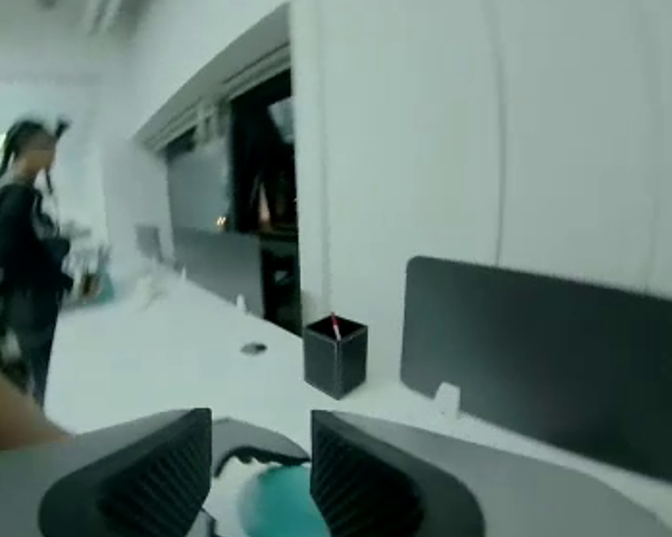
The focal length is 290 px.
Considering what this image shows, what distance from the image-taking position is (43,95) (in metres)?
1.298

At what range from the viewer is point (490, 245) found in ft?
1.924

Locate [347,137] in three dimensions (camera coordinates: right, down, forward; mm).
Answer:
(40, -340, 729)

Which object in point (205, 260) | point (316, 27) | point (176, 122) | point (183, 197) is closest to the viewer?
point (316, 27)

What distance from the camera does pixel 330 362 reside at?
0.478 metres

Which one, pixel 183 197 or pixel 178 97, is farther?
pixel 183 197

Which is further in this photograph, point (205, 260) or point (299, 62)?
point (205, 260)

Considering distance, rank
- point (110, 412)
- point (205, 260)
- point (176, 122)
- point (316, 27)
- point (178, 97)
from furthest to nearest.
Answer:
1. point (176, 122)
2. point (178, 97)
3. point (205, 260)
4. point (316, 27)
5. point (110, 412)

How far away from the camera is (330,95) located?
28.64 inches

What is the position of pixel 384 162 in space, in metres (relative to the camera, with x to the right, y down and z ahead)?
(0.122, -0.251, 0.687)

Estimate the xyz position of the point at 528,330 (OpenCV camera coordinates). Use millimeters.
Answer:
(244, 76, 348)

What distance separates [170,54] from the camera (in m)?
1.236

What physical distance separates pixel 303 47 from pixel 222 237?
0.623m

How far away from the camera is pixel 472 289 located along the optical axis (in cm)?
38.8

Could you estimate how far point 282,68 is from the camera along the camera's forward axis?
39.52 inches

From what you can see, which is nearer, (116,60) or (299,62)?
(299,62)

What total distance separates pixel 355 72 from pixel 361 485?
81.9cm

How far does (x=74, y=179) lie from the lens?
5.341 ft

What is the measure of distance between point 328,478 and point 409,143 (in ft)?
2.209

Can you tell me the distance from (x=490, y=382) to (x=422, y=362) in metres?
0.107

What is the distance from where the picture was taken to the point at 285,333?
71.3 centimetres

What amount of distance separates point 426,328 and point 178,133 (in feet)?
6.287

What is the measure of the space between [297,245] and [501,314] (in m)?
0.944
